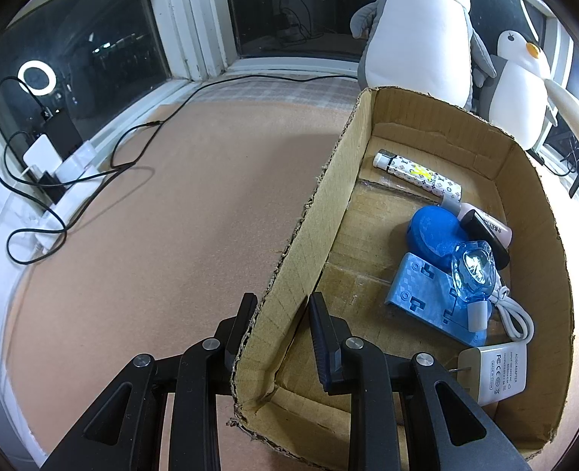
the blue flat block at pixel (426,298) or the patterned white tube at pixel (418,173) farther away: the patterned white tube
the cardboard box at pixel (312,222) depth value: 3.9 in
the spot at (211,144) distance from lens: 9.4 in
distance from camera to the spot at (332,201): 5.0 in
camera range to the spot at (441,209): 5.7 in
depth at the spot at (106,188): 8.6 in
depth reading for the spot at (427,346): 4.2 in
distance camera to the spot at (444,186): 6.2 in
